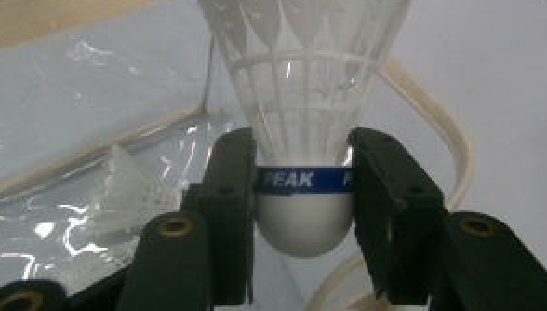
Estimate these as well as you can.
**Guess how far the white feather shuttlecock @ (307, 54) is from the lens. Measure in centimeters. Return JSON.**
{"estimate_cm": 9.0}

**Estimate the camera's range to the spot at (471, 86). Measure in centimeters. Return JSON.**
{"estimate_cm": 43.6}

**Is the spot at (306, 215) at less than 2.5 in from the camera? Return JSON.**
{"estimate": false}

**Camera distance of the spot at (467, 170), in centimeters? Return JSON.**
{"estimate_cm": 16.6}

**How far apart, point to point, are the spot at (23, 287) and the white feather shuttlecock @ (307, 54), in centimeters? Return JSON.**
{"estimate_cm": 6.9}

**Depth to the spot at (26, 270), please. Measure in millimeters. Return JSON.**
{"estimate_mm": 277}

